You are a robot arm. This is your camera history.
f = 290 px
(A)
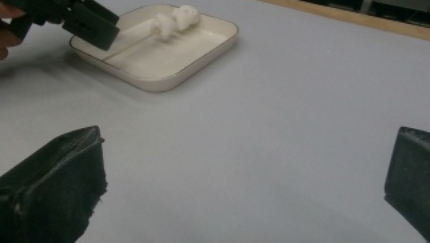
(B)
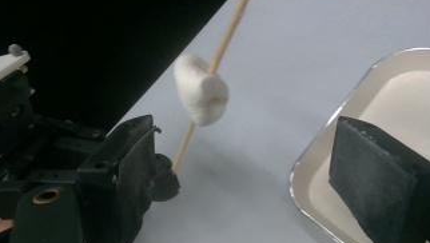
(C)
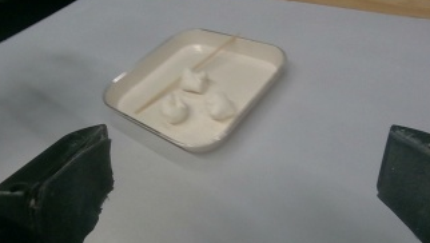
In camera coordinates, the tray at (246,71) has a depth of 30.6 centimetres.
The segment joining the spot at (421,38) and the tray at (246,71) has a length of 18.1 centimetres.
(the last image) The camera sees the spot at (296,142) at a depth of 23.5 centimetres.
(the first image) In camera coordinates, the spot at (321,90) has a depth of 27.4 centimetres.
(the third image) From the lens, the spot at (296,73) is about 29.4 centimetres away.
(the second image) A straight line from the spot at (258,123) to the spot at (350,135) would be 20.1 centimetres long.
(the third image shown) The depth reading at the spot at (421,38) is 29.5 centimetres.
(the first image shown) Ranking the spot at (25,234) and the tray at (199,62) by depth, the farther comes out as the tray at (199,62).
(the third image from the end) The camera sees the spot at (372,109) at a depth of 25.4 centimetres.
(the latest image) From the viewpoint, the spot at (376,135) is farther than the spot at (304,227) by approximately 3.8 centimetres.
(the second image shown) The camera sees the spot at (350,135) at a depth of 8.9 centimetres.
